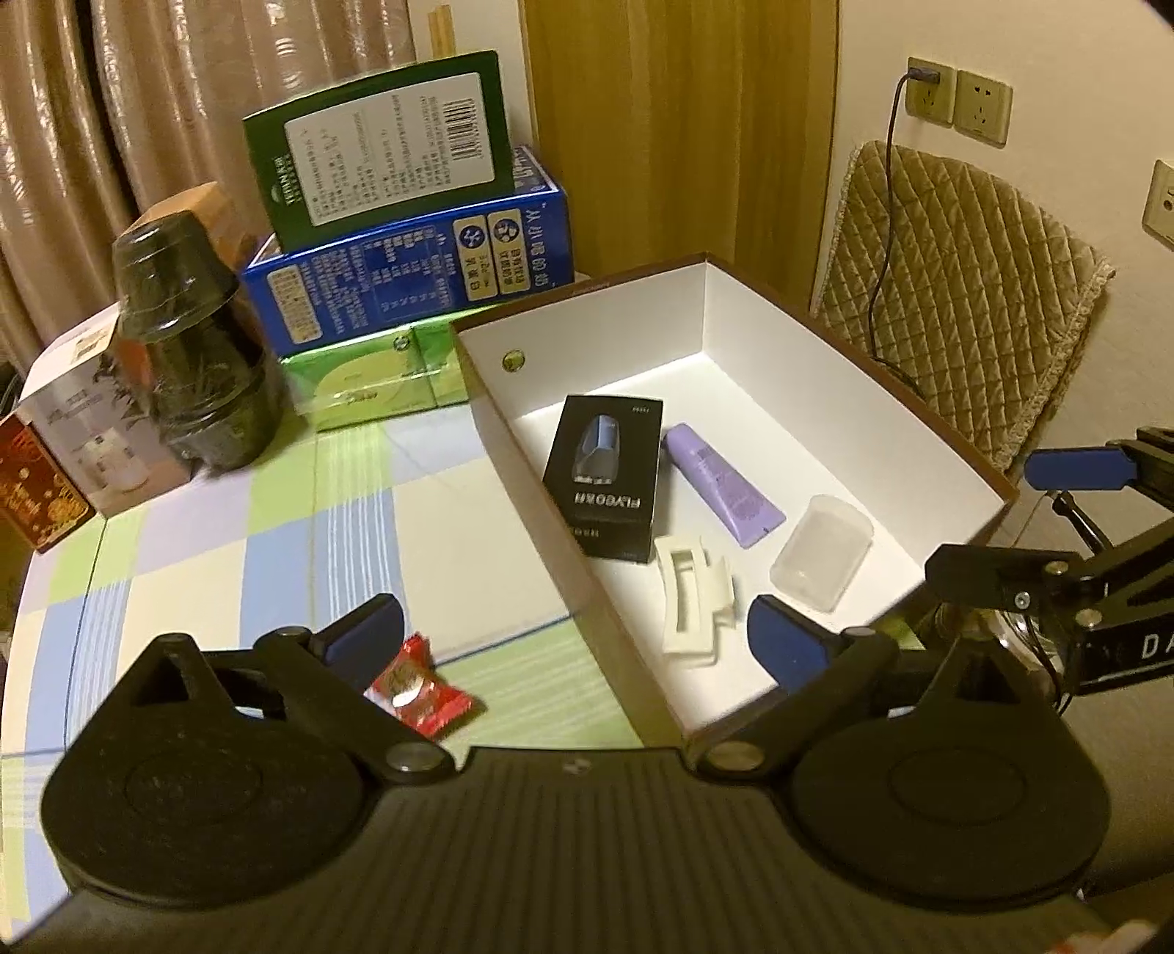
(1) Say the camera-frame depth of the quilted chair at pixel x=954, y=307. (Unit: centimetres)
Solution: 57.8 cm.
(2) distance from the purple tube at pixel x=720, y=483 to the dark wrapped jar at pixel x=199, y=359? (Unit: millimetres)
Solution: 461 mm.
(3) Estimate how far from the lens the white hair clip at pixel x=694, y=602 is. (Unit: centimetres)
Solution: 33.5 cm.
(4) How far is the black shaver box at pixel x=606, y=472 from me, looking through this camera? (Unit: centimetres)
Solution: 38.4 cm.
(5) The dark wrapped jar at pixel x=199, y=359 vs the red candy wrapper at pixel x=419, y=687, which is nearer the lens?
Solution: The red candy wrapper.
